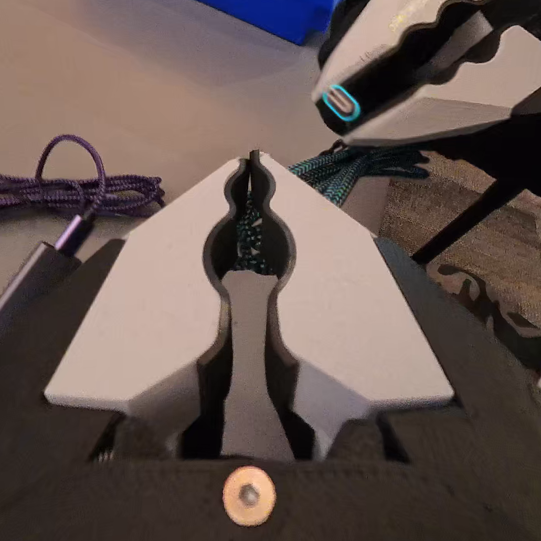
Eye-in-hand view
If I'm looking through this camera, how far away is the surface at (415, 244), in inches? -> About 50.0 inches.
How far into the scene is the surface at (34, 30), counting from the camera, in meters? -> About 0.329 meters.
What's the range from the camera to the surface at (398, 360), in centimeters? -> About 7.3 centimeters.
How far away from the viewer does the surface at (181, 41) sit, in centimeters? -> About 37.2 centimeters.
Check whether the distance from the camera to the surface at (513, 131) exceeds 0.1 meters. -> Yes.
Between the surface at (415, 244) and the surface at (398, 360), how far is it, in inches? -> About 49.9 inches.
